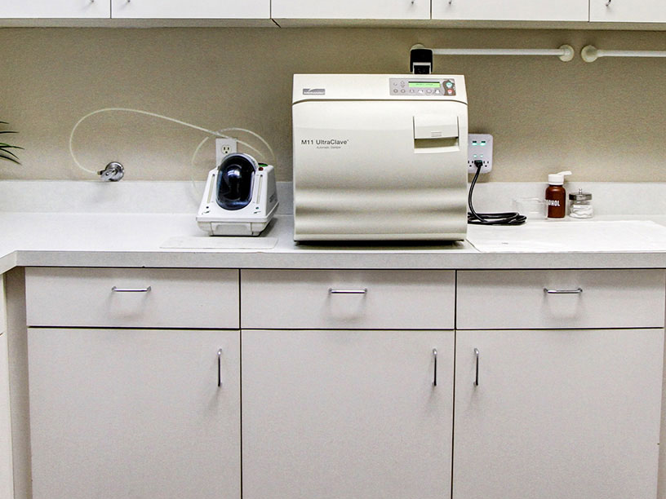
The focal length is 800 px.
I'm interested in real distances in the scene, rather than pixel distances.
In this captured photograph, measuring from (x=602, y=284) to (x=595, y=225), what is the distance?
0.39m

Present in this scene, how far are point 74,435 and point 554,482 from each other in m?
1.21

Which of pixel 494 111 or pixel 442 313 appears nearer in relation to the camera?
pixel 442 313

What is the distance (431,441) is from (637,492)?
55 centimetres

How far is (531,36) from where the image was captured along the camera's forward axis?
7.93 ft

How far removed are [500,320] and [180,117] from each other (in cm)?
120

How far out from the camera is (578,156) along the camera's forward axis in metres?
2.50

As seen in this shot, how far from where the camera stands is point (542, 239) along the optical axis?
208cm

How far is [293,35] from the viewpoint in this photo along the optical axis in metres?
2.46

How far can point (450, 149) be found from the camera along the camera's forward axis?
6.28ft

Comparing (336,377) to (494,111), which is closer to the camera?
(336,377)

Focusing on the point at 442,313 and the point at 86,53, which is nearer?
the point at 442,313

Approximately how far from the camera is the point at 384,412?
2.02 metres

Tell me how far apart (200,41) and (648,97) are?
1434 millimetres

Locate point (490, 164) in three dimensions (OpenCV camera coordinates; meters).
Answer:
(0.50, -0.27, 2.48)

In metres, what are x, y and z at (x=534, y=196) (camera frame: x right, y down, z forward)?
(0.64, -0.17, 2.49)

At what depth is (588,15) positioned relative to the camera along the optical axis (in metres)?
2.09

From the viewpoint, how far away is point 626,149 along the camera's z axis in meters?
2.49

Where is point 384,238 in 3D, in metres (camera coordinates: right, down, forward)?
(0.13, -0.03, 1.96)

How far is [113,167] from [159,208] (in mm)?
189

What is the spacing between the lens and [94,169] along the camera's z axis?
2.55m
